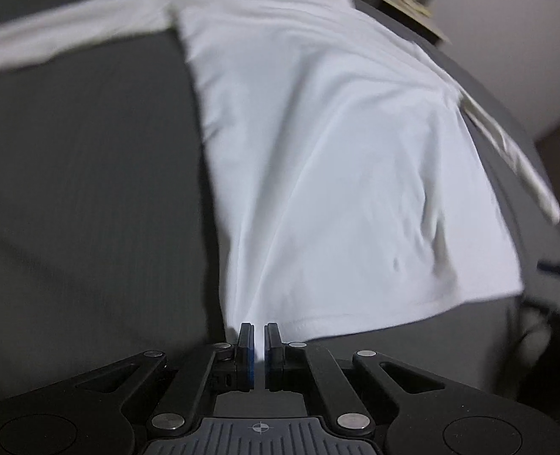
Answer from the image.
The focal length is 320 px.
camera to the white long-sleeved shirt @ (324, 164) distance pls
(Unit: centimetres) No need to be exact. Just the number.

29

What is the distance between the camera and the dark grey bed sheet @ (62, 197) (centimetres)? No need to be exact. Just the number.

20

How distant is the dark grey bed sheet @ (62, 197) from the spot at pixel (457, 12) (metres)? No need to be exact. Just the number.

2.14

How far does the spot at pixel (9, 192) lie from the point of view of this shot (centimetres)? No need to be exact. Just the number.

18

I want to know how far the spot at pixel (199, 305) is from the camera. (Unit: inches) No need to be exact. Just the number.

8

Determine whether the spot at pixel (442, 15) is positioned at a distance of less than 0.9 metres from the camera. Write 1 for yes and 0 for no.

0

